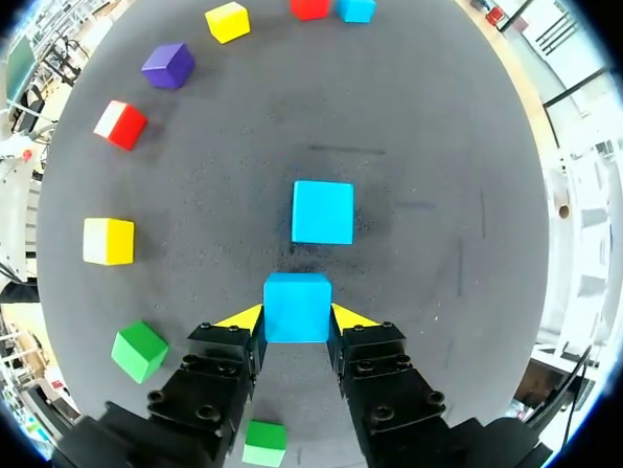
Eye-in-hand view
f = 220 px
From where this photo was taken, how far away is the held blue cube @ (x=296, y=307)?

It's roughly 92 mm from the lens.

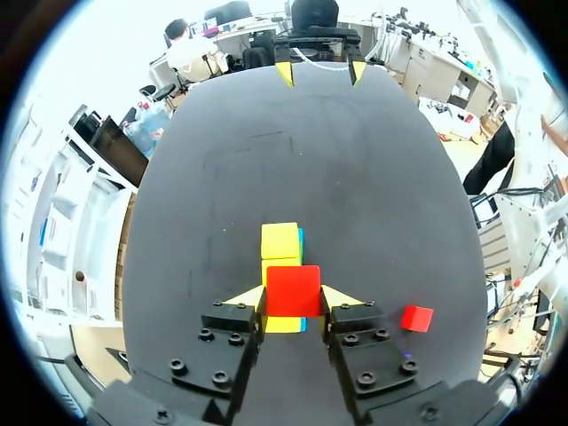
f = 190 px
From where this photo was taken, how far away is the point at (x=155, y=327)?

It's roughly 203 mm from the lens.

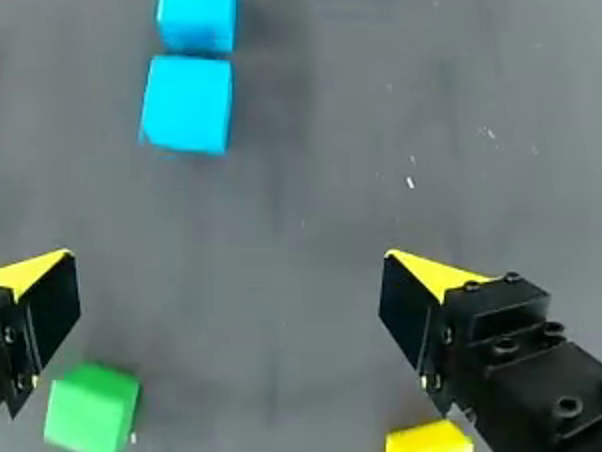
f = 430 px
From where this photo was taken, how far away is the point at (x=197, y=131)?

It's roughly 146 mm from the lens.

